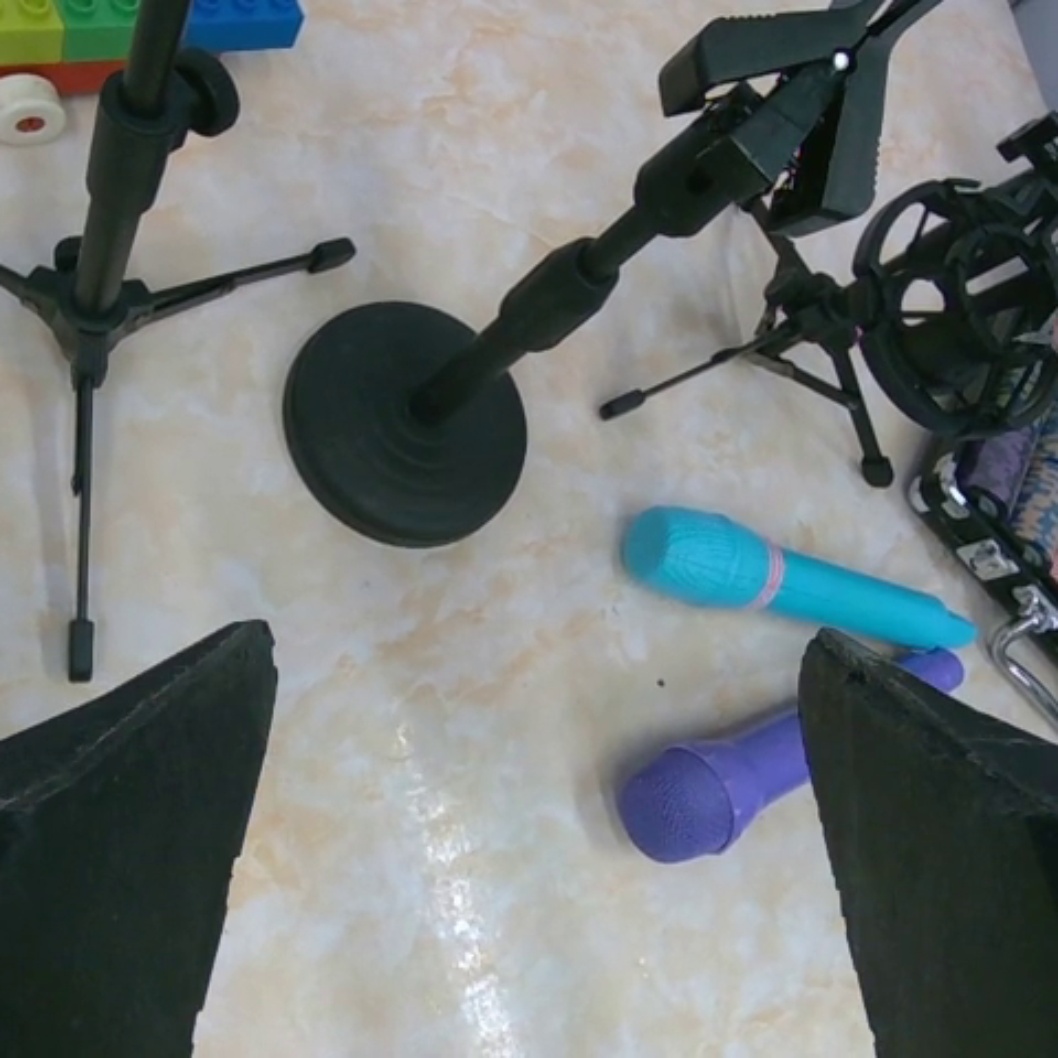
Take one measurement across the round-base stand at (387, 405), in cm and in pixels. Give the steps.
Actual span ≈ 10.7 cm
Opposite edges: (323, 326), (482, 523)
Span in the image = √((482 - 323)² + (523 - 326)²) = 253 px
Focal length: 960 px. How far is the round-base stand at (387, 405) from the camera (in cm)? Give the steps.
Depth = focal length × actual span / span in the image = 960 × 10.7 / 253 = 40.6 cm
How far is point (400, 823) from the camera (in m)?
0.378
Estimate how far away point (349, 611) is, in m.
0.389
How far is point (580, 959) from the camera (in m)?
0.401
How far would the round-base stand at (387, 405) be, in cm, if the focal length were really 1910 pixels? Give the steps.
Depth = focal length × actual span / span in the image = 1910 × 10.7 / 253 = 80.8 cm
